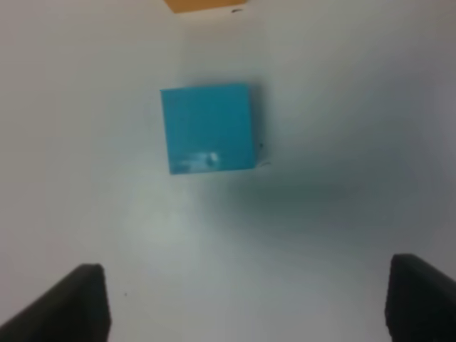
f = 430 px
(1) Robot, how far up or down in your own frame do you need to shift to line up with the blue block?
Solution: 0.023m up.
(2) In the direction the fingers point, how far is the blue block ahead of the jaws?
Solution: 0.087m.
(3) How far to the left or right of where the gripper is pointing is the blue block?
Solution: 0.012m left.
